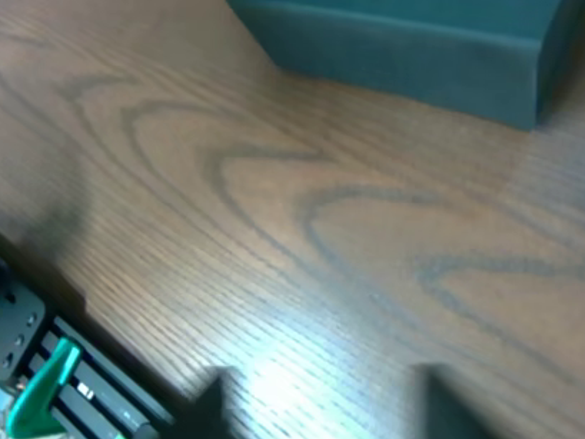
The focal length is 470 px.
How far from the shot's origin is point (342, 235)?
1.047ft

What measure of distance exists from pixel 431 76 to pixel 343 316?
0.526 ft

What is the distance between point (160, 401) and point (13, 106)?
37.6 centimetres

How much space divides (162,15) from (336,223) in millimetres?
289

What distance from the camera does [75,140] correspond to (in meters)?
0.461

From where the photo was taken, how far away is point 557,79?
0.942 ft

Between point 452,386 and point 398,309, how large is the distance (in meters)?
0.055

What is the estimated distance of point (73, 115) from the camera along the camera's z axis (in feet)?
1.552

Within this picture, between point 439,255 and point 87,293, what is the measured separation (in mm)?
292

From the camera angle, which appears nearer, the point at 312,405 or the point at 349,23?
the point at 349,23

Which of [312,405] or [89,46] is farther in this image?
[89,46]

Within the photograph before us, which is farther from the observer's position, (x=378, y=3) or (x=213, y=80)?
(x=213, y=80)

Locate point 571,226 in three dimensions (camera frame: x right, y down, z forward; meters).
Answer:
(0.163, 0.004, 0.261)

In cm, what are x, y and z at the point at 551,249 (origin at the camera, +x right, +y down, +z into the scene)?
(15.2, 1.8, 26.2)

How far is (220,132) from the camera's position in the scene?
0.389 metres

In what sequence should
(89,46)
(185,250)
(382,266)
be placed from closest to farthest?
(382,266) → (185,250) → (89,46)

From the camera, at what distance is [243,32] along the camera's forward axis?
409 millimetres

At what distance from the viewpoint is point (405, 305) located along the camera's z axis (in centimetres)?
28.9

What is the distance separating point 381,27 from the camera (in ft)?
0.826

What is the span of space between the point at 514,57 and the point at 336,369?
8.12 inches

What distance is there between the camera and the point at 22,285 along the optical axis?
39.5 cm

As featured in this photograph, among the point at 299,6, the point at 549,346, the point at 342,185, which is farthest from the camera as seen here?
the point at 342,185

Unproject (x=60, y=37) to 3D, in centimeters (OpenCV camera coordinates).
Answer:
(-24.9, -19.6, 51.7)
